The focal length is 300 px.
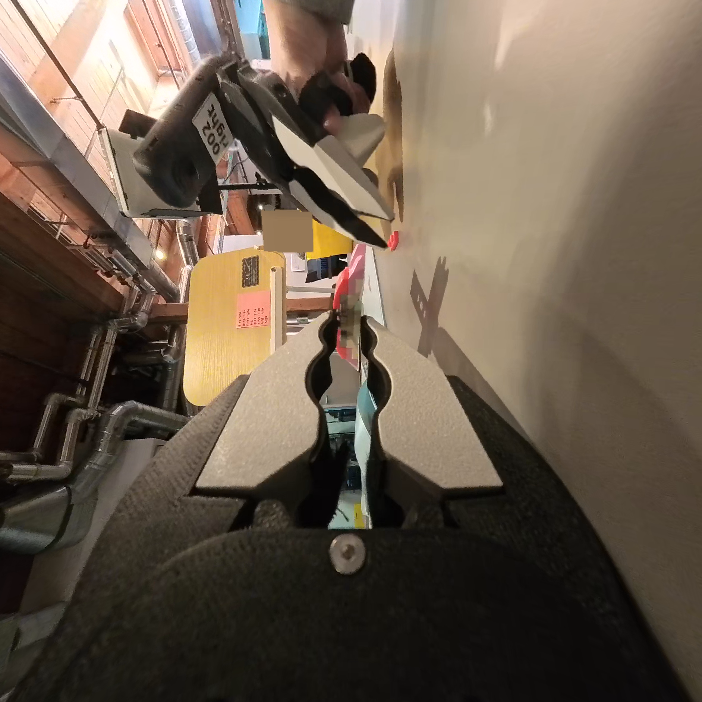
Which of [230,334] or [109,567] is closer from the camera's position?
[109,567]

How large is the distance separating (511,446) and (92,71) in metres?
4.988

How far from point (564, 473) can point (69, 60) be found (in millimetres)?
4945

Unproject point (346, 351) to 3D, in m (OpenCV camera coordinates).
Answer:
(-0.002, 0.000, 0.154)

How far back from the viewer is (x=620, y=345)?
5.1cm

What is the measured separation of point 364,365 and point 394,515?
25.9 centimetres

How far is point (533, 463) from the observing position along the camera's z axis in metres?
0.069

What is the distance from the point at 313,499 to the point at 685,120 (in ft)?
1.073

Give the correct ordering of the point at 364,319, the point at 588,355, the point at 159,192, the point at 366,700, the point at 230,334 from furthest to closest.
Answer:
the point at 230,334
the point at 159,192
the point at 364,319
the point at 588,355
the point at 366,700

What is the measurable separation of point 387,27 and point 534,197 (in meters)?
0.255

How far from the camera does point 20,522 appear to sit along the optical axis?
198.9 centimetres

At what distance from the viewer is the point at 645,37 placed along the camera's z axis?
4.5 cm

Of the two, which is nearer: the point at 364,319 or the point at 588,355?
the point at 588,355

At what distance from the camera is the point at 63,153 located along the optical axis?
2.146m

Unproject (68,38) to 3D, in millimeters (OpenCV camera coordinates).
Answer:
(-2923, -3240, 3099)

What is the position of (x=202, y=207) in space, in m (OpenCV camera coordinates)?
(-0.515, -0.502, 1.045)

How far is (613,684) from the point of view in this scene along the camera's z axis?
38mm

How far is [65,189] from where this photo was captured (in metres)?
2.264

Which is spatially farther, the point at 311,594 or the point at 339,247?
the point at 339,247

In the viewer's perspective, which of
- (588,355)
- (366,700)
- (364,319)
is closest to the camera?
(366,700)

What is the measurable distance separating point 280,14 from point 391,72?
0.084 m

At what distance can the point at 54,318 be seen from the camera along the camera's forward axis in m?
2.902

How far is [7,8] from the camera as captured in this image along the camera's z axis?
8.824ft
